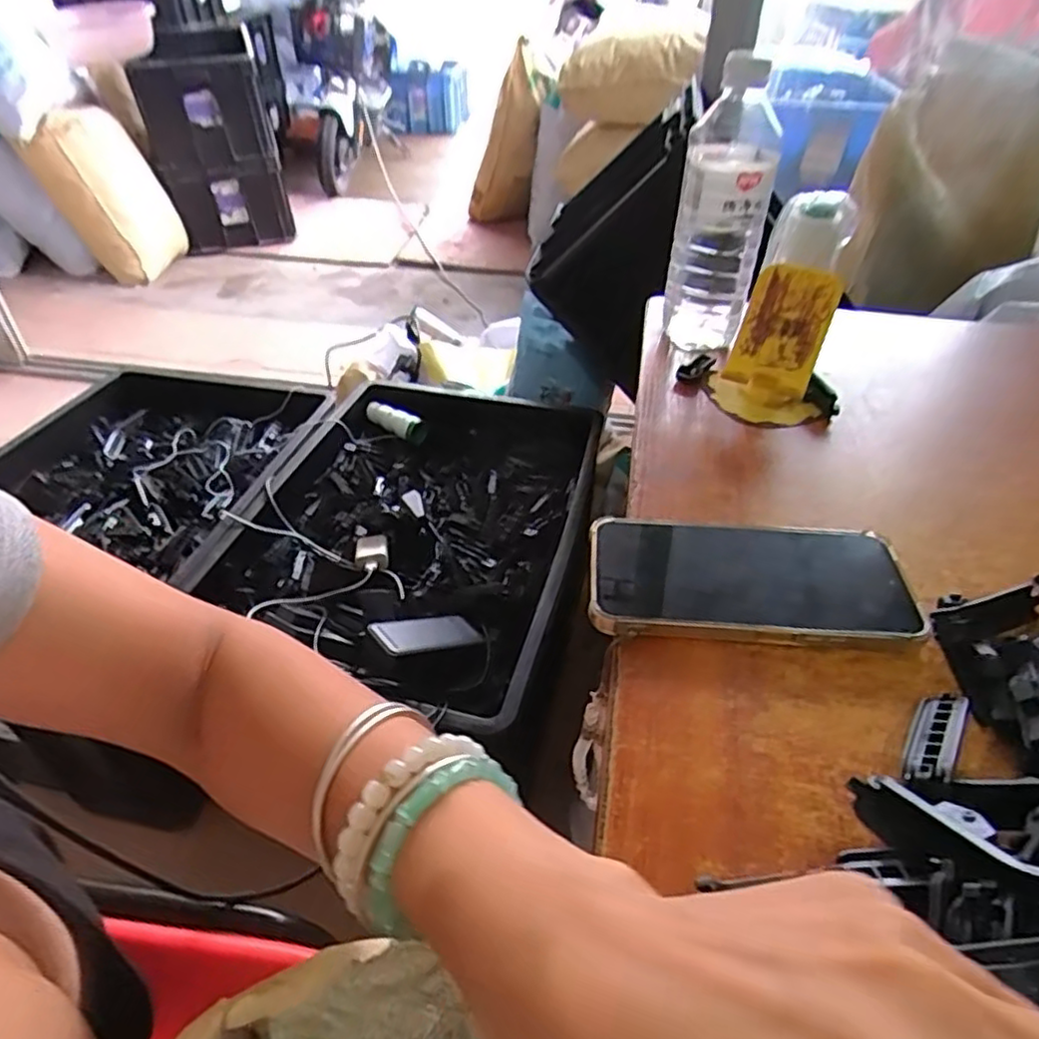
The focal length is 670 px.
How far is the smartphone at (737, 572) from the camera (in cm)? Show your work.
Edges: (588, 578), (914, 596)
Real size parallel to the image plane ~ 17.9 cm
Size in pixels = sqrt((914 - 588)**2 + (596 - 578)**2) = 326 px
Depth = focal length * real size / size in pixels = 670 * 17.9 / 326 = 36.8 cm
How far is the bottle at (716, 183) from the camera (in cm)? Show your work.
Edges: (750, 50), (700, 352)
Real size parallel to the image plane ~ 25.1 cm
Size in pixels = sqrt((750 - 700)**2 + (352 - 50)**2) = 306 px
Depth = focal length * real size / size in pixels = 670 * 25.1 / 306 = 55.0 cm
